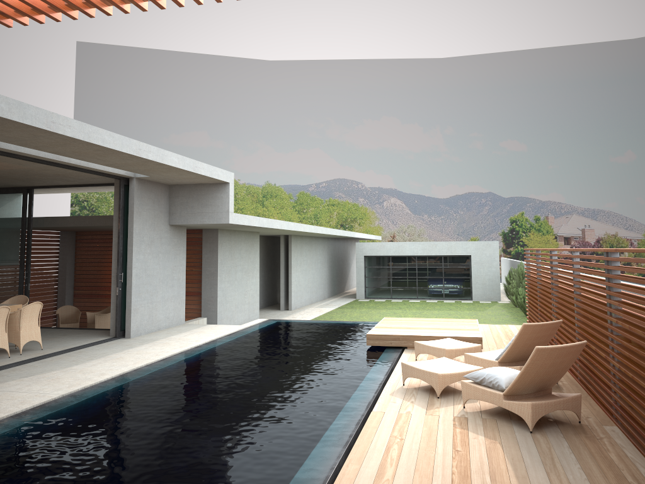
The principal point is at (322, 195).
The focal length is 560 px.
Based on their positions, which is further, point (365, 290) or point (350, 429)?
point (365, 290)

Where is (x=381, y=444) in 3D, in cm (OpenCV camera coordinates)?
(53, 225, 502)

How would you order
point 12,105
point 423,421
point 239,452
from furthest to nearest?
point 12,105 → point 423,421 → point 239,452

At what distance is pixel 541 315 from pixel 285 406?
6.47m

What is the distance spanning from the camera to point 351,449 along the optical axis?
489 centimetres

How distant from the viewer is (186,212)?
12.7 m

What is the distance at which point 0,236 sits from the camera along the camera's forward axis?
13104 mm

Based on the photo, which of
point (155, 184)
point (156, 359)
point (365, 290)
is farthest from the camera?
point (365, 290)

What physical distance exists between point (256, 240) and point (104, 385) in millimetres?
11103

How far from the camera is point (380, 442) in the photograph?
16.7 ft

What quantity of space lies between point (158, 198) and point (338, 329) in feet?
16.2

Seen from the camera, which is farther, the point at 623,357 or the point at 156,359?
the point at 156,359

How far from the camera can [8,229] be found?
13.1m

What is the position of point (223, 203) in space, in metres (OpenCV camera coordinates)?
(-2.22, 0.18, 12.54)

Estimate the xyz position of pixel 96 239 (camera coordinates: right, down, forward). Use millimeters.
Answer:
(-6800, 1337, 16714)

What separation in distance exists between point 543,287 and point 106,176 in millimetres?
8541

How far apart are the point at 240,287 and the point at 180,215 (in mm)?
4797

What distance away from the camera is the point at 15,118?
6.48 metres

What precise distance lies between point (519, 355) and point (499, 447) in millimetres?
2541

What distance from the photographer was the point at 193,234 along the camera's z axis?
52.2ft

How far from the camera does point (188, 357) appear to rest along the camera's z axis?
30.2 feet

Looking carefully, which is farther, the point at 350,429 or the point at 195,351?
the point at 195,351

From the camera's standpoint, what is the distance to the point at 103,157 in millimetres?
9034
